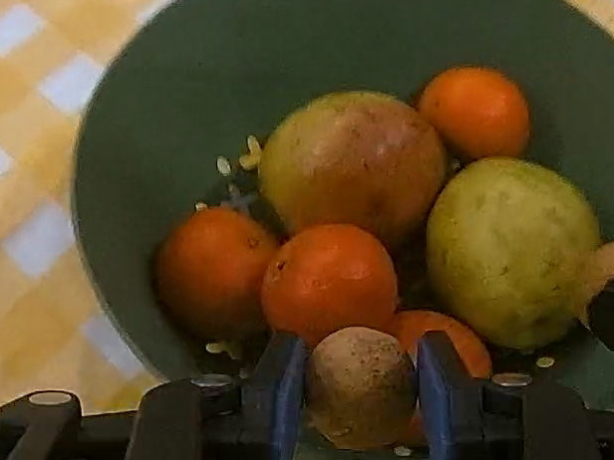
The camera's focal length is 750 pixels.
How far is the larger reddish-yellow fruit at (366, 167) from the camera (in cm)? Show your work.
True size: about 6.5 cm
Endpoints: (263, 154), (445, 178)
Size in the image = sqrt((445 - 263)^2 + (178 - 154)^2) = 184 px
Depth = focal length * true size / size in the image = 750 * 6.5 / 184 = 26.5 cm
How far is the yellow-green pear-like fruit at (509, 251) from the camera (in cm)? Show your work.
True size: about 6.1 cm
Endpoints: (475, 331), (545, 167)
Size in the image = sqrt((545 - 475)^2 + (331 - 167)^2) = 178 px
Depth = focal length * true size / size in the image = 750 * 6.1 / 178 = 25.7 cm
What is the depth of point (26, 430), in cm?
8.8
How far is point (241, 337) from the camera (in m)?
0.252
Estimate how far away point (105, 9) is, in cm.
35.9
